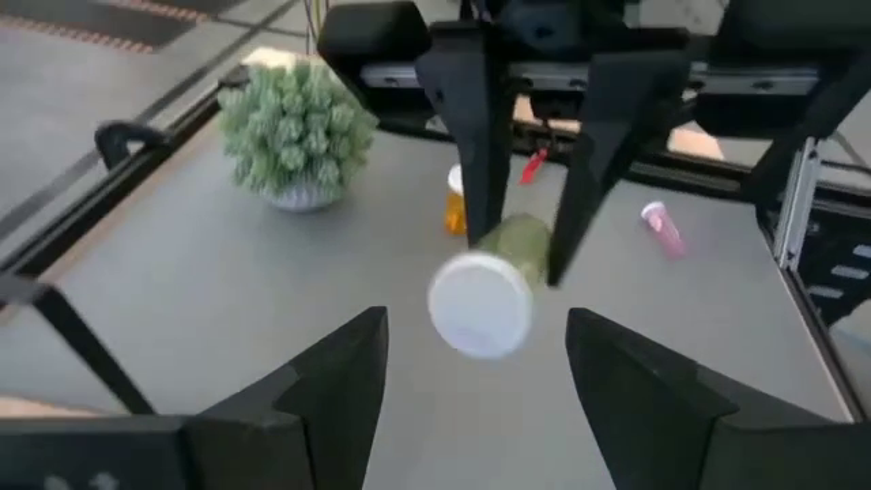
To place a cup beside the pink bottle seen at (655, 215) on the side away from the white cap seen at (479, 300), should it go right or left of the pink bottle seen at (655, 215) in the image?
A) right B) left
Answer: A
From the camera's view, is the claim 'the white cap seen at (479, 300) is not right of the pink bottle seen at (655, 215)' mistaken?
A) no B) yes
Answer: A
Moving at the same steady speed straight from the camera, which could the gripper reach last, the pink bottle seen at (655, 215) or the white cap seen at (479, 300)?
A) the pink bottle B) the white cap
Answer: A
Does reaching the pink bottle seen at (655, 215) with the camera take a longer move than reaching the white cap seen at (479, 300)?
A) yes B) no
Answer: A
